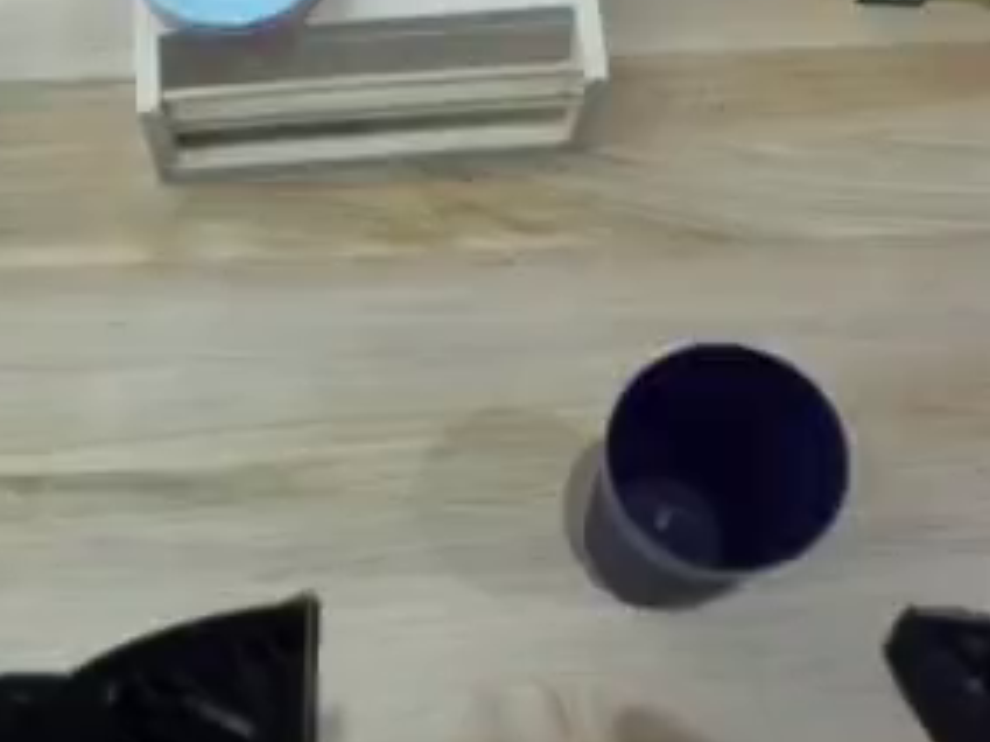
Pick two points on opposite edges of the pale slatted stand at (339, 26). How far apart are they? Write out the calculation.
Actual span ≈ 18.2 cm
Edges: (136, 43), (596, 5)
Span in the image = √((596 - 136)² + (43 - 5)²) = 462 px
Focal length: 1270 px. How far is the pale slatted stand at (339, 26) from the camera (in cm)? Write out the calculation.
Depth = focal length × actual span / span in the image = 1270 × 18.2 / 462 = 50.0 cm
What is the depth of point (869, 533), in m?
0.496
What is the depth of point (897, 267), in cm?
52.6
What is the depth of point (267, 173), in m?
0.545
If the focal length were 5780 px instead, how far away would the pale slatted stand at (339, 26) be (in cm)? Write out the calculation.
Depth = focal length × actual span / span in the image = 5780 × 18.2 / 462 = 227.7 cm
